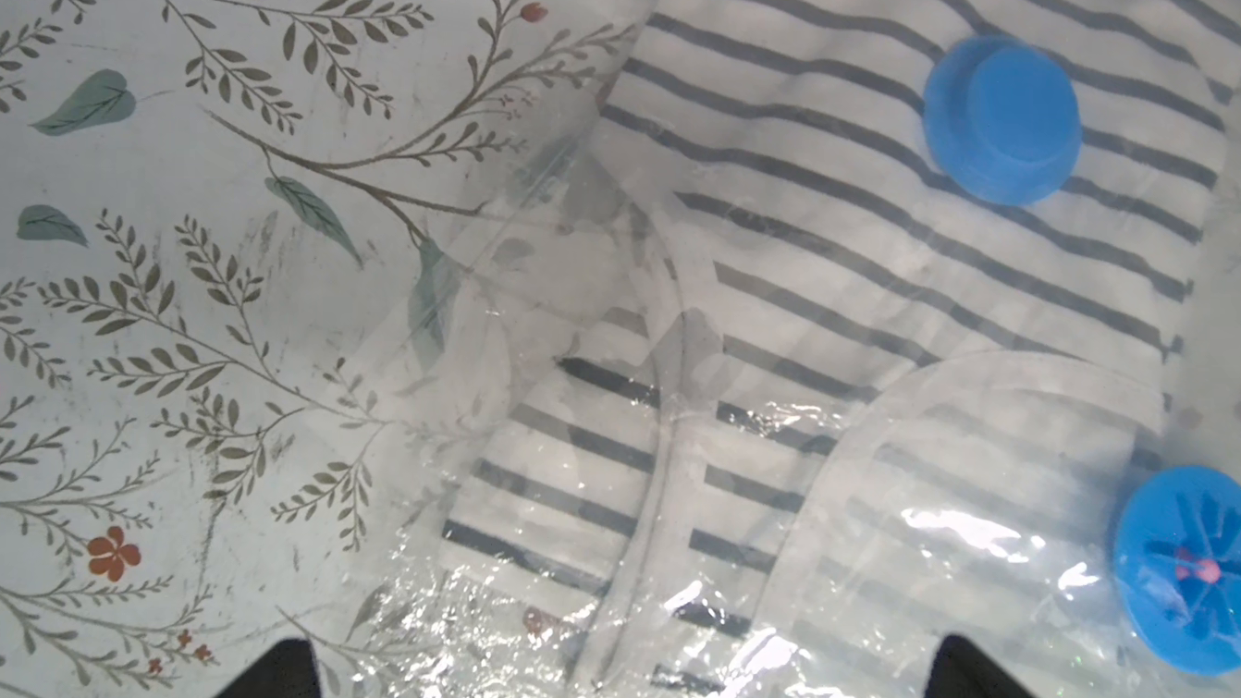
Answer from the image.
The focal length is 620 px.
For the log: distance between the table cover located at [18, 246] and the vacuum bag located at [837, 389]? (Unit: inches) 10.4in.
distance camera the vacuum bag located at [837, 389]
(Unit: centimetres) 19.7cm.
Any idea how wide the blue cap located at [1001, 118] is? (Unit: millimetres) 52mm.
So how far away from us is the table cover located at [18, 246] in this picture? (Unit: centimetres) 19.7cm.
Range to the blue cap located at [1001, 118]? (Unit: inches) 7.9in.
